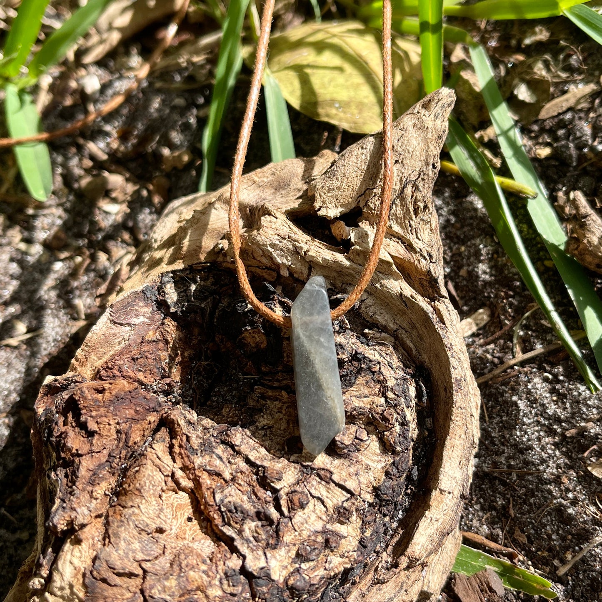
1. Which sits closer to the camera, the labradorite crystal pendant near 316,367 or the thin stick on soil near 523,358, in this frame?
Should be the labradorite crystal pendant.
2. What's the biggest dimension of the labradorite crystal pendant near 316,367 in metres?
Best guess, 0.037 m.
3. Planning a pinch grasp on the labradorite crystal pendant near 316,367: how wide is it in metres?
About 0.010 m, judging by the image.
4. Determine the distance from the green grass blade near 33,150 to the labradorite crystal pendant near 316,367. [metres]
It comes to 0.109 m.
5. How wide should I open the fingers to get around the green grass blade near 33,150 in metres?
0.008 m
